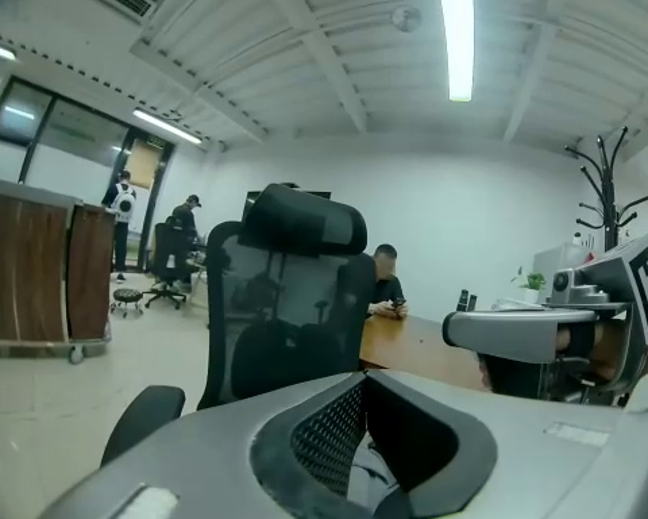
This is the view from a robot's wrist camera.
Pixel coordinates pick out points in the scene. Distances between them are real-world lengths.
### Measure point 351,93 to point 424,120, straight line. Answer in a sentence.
The distance of point 351,93 from point 424,120 is about 0.89 metres.

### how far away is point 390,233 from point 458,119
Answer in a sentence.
distance from point 458,119 to point 390,233 is roughly 1.51 metres

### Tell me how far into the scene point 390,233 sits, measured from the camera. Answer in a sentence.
The depth of point 390,233 is 1.99 metres.

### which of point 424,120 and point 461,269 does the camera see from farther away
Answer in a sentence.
Between point 424,120 and point 461,269, the object deeper in the scene is point 424,120.

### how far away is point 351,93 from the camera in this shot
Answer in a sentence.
The camera sees point 351,93 at a depth of 1.77 metres.

